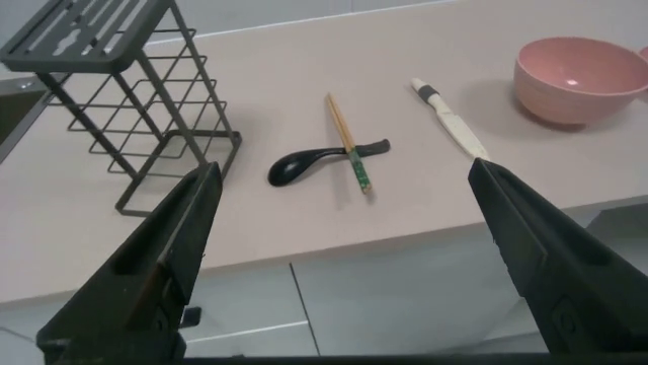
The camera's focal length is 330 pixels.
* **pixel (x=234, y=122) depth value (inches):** 19.6
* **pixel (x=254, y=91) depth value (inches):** 21.9
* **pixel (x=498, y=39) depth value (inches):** 26.0
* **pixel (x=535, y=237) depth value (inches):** 3.5
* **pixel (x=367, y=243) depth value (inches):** 13.6
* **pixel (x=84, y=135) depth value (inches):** 19.7
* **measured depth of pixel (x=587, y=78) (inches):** 18.4
